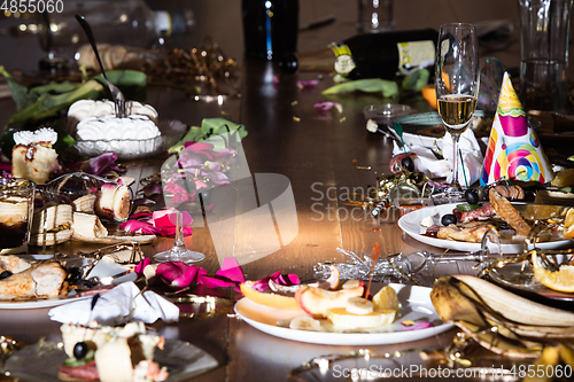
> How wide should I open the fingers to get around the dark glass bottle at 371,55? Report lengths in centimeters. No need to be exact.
9 centimeters
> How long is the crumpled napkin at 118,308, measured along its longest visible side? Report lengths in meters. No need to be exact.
0.13 meters
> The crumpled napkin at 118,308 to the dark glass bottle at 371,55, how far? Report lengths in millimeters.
1264 millimeters
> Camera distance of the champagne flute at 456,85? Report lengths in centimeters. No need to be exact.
130 centimeters
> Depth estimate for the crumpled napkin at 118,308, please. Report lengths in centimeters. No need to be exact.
101 centimeters
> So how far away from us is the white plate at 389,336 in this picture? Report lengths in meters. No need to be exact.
0.96 meters
